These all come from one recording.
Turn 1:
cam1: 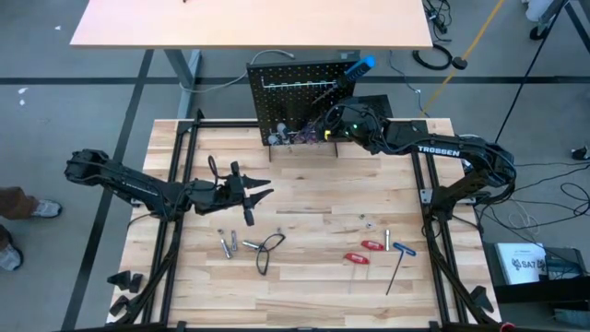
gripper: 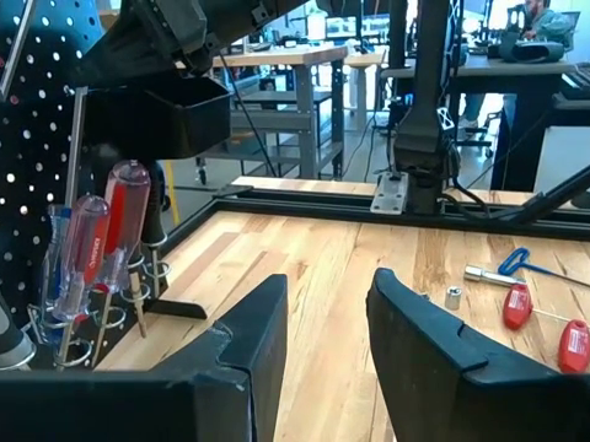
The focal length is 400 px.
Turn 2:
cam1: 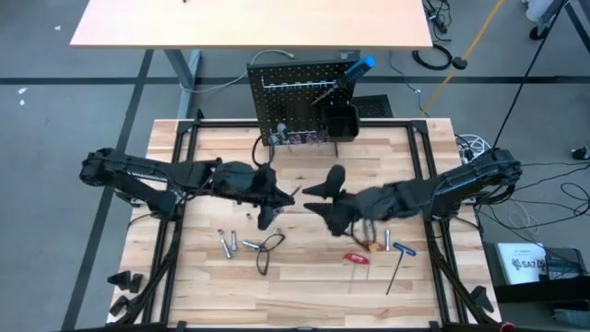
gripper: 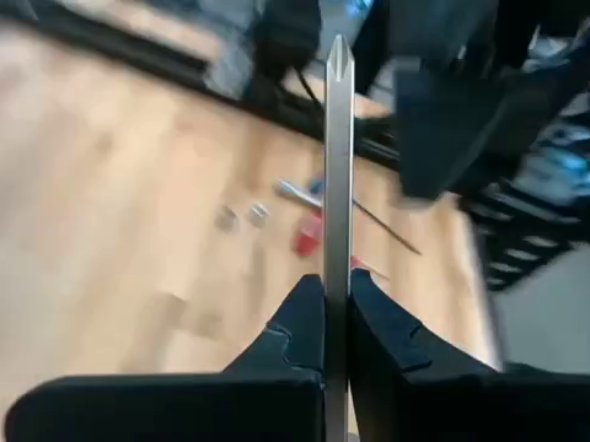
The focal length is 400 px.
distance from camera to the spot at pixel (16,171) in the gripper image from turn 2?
The spot at pixel (16,171) in the gripper image from turn 2 sits 401 mm from the camera.
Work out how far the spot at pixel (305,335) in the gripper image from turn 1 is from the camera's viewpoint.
Relative to the camera, the spot at pixel (305,335) in the gripper image from turn 1 sits at a depth of 425 mm.
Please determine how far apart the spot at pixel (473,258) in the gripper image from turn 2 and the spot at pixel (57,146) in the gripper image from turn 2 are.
The vector from the spot at pixel (473,258) in the gripper image from turn 2 to the spot at pixel (57,146) in the gripper image from turn 2 has a length of 553 mm.
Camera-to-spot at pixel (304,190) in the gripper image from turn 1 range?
The range from the camera to the spot at pixel (304,190) in the gripper image from turn 1 is 800 mm.
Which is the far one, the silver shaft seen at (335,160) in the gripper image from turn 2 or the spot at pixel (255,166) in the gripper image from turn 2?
Comparing the spot at pixel (255,166) in the gripper image from turn 2 and the silver shaft seen at (335,160) in the gripper image from turn 2, the more distant object is the spot at pixel (255,166) in the gripper image from turn 2.
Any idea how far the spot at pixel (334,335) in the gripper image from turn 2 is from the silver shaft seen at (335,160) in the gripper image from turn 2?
In the real scene, the spot at pixel (334,335) in the gripper image from turn 2 and the silver shaft seen at (335,160) in the gripper image from turn 2 are separated by 40 mm, point to point.
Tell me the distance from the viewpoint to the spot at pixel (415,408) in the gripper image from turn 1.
Looking through the camera, the spot at pixel (415,408) in the gripper image from turn 1 is about 75 mm away.
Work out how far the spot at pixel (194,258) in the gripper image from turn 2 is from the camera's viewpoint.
The z-distance from the camera to the spot at pixel (194,258) in the gripper image from turn 2 is 412 mm.
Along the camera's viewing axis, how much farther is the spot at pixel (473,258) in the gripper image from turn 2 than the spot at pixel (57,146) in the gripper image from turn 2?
Relative to the camera, the spot at pixel (473,258) in the gripper image from turn 2 is deeper than the spot at pixel (57,146) in the gripper image from turn 2 by 132 mm.
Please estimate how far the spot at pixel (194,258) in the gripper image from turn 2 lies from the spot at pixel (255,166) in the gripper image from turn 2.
The spot at pixel (194,258) in the gripper image from turn 2 and the spot at pixel (255,166) in the gripper image from turn 2 are 170 mm apart.
